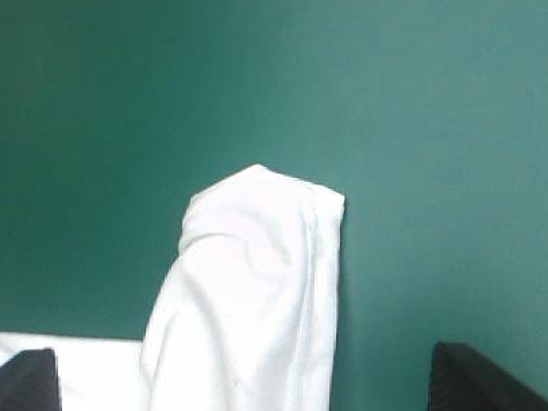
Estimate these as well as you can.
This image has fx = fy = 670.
Between the spot at (x=239, y=18) and the spot at (x=253, y=363), the lens is nearest to the spot at (x=253, y=363).
As far as I can tell, the spot at (x=112, y=342) is 11.0 inches from the camera.
In this image, the depth of the spot at (x=53, y=3) is roughly 12.3 inches.
The spot at (x=65, y=297) is at a depth of 11.5 inches.
From the lens, the spot at (x=201, y=310) is about 10.2 inches away.
The actual distance between the spot at (x=253, y=363) and the spot at (x=112, y=342) is close to 2.8 inches.
In camera coordinates, the spot at (x=336, y=124) has a depth of 10.7 inches.
